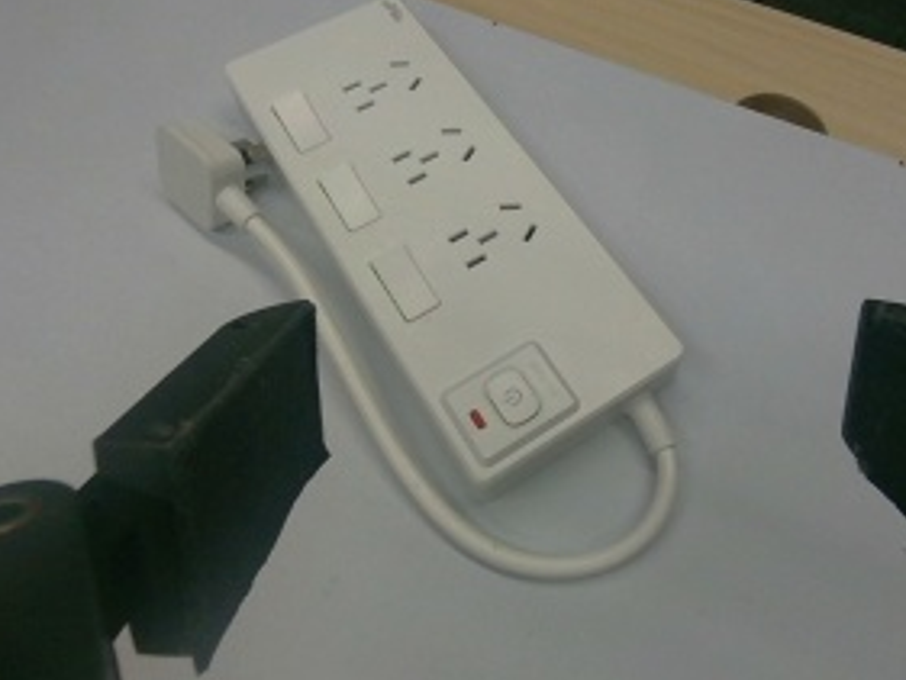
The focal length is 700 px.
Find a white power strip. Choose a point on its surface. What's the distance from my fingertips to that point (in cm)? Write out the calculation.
Where the fingertips would meet: pixel (573, 336), depth ≈ 11.2 cm
White power strip: pixel (527, 336), depth ≈ 24.2 cm
Ahead = object depth - fingertip depth = 24.2 - 11.2 = 13.0 cm
Right of the fingertips ≈ -0.6 cm
Down from the fingertips ≈ 0.8 cm
Total distance = √(ahead² + right² + down²) = √(13.0² + (-0.6)² + 0.8²) = 13.0 cm
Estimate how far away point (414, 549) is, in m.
0.23
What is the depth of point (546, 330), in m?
0.24
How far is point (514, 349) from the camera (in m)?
0.24
